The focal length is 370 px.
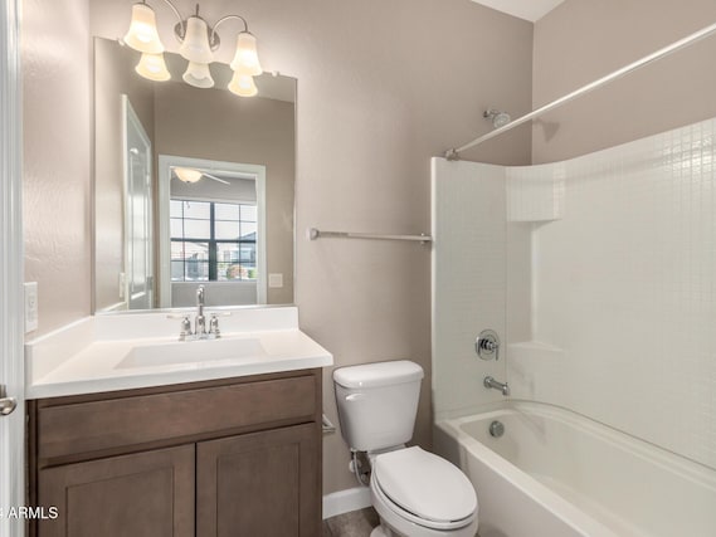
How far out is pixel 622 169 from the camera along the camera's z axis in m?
1.74

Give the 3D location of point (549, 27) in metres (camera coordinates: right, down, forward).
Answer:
(1.16, -1.47, 2.19)

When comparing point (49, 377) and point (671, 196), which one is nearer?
point (49, 377)

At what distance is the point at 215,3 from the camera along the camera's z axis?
1571mm

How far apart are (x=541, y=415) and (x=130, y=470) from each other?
1928 mm

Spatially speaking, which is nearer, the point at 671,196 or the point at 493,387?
the point at 671,196

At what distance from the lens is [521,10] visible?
2.18 meters

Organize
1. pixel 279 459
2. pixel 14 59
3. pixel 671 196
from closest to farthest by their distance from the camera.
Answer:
pixel 14 59 < pixel 279 459 < pixel 671 196

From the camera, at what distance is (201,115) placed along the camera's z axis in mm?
1604

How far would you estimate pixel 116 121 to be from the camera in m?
1.50

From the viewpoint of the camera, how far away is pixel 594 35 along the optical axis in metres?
1.95

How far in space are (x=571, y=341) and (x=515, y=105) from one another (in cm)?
144

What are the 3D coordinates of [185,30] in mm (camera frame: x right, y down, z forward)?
(-699, -968, 1523)

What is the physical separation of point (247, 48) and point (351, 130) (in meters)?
0.55

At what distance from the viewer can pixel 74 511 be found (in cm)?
100

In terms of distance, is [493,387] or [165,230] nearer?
[165,230]

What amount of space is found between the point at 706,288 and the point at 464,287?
100 centimetres

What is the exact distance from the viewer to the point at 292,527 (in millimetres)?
1210

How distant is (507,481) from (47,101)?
6.63 ft

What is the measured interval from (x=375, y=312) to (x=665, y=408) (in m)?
1.35

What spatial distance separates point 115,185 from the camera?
1500mm

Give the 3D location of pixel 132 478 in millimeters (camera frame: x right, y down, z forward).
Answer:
(-626, 586, 1050)

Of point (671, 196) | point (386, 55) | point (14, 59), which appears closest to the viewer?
point (14, 59)
